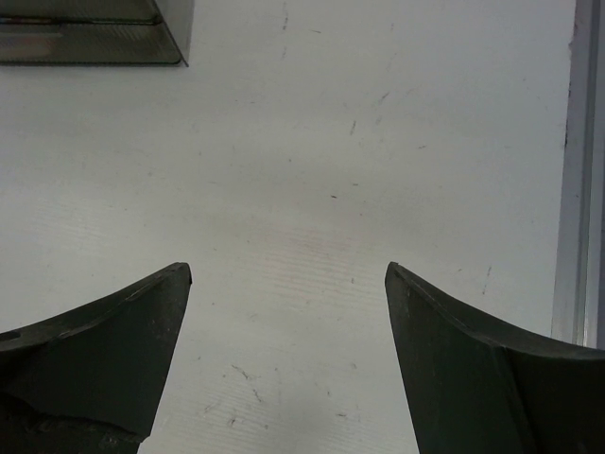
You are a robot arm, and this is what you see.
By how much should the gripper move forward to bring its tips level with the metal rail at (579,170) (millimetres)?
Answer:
168 millimetres in the pointing direction.
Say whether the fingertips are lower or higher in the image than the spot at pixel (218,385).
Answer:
In the image, the fingertips appear higher than the spot at pixel (218,385).
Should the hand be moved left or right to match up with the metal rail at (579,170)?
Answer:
The metal rail at (579,170)? right.
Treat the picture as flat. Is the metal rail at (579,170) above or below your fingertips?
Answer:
In the picture, the metal rail at (579,170) is above the fingertips.
